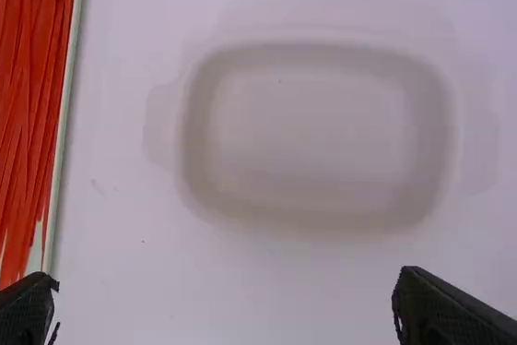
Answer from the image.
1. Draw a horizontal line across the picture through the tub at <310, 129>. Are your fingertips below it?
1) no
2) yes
2) yes
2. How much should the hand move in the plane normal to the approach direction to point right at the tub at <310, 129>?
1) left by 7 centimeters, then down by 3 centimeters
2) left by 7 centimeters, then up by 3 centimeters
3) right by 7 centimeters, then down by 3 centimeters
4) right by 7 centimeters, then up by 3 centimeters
3) right by 7 centimeters, then down by 3 centimeters
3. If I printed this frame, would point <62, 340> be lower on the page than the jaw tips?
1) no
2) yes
2) yes
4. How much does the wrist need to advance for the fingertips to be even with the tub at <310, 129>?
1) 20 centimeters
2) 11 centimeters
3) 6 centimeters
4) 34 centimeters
1) 20 centimeters
